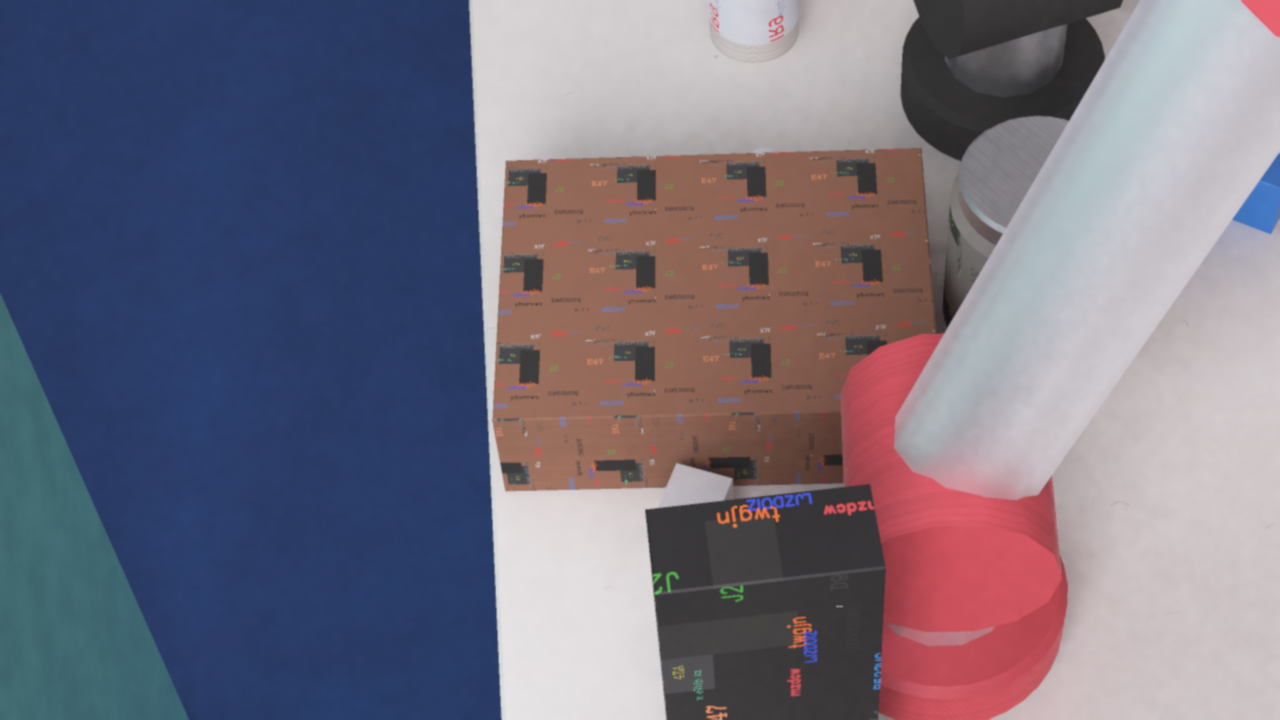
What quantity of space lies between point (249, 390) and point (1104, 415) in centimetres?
135.0

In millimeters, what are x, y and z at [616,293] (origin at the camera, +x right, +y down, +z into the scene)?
(-11, -32, 1174)

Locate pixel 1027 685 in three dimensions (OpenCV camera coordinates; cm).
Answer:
(17.3, 14.5, 109.0)

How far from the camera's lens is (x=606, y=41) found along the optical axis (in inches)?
53.37

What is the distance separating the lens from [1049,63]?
1.26 meters

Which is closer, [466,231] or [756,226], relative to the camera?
[756,226]

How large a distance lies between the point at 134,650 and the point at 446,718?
13.08 inches

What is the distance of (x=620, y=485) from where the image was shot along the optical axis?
1180 millimetres

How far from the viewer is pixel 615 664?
112.7 cm

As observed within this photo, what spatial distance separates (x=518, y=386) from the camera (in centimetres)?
114.6

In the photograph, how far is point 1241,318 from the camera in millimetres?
1222

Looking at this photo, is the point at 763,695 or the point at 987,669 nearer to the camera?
the point at 763,695

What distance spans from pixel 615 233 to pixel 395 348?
1243 millimetres

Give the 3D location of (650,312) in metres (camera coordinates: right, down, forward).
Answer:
(0.005, -0.023, 1.167)

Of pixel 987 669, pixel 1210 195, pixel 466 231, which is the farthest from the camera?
pixel 466 231

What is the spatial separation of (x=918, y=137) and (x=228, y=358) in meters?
1.25

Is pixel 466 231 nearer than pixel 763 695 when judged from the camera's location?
No

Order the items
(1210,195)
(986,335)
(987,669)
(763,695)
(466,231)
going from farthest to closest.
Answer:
1. (466,231)
2. (987,669)
3. (763,695)
4. (986,335)
5. (1210,195)

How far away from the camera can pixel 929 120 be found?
4.197 feet

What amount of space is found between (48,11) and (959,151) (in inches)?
66.05

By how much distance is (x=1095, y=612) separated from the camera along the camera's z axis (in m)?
1.13

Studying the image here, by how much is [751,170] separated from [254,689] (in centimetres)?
113.6

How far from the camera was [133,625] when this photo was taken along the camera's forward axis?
1957 millimetres
